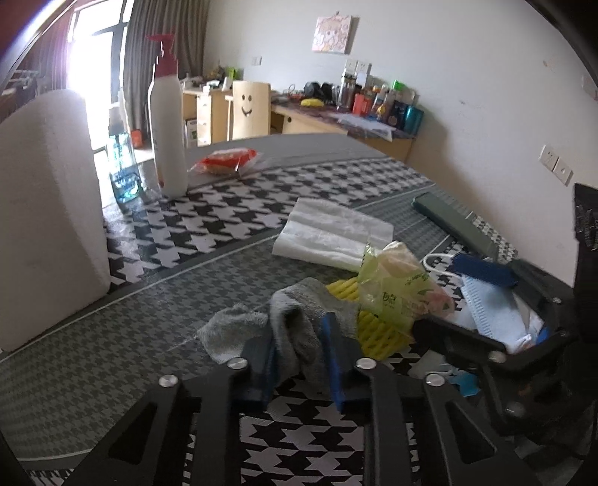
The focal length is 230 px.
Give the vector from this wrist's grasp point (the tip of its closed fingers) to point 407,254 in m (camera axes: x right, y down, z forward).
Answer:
(0.072, -0.039, 0.012)

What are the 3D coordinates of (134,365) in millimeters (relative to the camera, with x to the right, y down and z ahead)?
(-104, 66, 106)

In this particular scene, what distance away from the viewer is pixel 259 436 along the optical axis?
0.096m

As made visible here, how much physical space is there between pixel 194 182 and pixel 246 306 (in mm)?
194

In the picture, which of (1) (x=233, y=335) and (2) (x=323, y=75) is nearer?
(1) (x=233, y=335)

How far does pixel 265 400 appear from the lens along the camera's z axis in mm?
68

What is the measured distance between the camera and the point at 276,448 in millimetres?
92

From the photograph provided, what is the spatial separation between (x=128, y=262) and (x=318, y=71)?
1547mm

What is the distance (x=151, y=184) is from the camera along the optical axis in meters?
0.247

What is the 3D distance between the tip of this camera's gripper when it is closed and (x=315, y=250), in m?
0.071

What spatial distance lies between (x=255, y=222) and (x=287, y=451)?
19.2 cm

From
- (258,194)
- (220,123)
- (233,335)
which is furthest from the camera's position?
(220,123)

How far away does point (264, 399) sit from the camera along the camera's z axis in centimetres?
6.7

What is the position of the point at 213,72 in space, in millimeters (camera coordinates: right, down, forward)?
(-955, -2071, 1763)

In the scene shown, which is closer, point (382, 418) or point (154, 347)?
point (382, 418)

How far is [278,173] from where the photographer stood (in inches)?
11.88

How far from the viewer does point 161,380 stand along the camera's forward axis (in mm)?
65

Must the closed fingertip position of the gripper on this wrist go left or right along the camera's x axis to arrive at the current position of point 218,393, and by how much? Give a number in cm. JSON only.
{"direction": "left", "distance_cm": 2.6}

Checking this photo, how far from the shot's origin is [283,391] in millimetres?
117

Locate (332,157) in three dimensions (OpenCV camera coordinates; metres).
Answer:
(0.059, -0.188, 0.387)

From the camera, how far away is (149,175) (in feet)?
0.869

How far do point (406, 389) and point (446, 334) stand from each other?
0.125ft

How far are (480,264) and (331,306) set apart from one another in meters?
0.111

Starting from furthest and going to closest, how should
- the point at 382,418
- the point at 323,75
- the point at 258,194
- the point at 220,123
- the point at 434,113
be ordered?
the point at 220,123
the point at 323,75
the point at 434,113
the point at 258,194
the point at 382,418

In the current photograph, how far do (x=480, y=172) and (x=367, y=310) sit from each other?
3.435ft

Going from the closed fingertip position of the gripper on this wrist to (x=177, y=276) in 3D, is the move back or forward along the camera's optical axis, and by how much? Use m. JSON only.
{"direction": "forward", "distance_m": 0.030}
